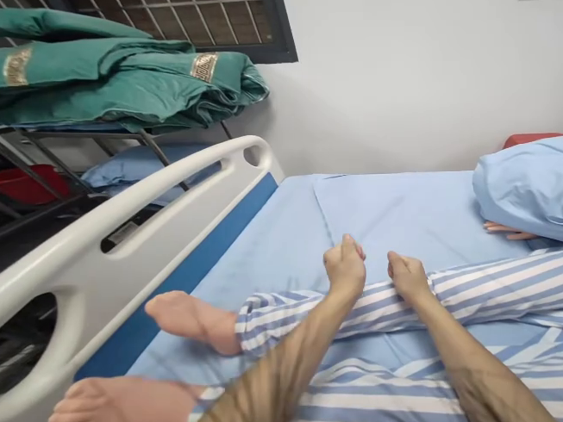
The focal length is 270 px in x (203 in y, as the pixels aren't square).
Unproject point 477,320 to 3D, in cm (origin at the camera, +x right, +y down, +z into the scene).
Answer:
(32.9, 25.9, 40.4)

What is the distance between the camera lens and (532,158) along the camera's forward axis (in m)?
0.425

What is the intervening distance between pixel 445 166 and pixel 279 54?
3.162 feet

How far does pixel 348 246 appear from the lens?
39.8 centimetres

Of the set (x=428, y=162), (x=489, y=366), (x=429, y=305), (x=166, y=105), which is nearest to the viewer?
(x=489, y=366)

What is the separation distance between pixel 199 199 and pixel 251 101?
2.703 feet

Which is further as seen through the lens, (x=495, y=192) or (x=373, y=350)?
(x=495, y=192)

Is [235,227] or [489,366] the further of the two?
[235,227]

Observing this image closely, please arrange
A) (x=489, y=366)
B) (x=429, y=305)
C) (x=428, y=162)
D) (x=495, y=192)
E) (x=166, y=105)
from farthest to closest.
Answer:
(x=428, y=162)
(x=166, y=105)
(x=495, y=192)
(x=429, y=305)
(x=489, y=366)

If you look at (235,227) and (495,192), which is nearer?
(495,192)

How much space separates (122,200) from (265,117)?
3.757ft

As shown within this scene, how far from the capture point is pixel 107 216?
53.7 cm

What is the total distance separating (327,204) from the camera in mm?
844

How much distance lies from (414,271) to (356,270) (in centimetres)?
10.7

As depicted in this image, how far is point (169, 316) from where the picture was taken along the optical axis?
0.483 metres

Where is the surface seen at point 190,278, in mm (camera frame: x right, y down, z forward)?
(-171, 182, 686)

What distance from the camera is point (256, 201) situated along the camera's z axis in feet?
2.984

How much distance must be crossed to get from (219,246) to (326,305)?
0.482 meters

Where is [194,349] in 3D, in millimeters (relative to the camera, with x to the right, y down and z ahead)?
(-131, 306, 567)

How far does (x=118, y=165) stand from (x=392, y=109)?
4.242 ft

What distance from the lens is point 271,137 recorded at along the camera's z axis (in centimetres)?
154.8

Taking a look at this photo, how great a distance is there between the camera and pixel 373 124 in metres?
1.164

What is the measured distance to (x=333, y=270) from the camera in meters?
0.386
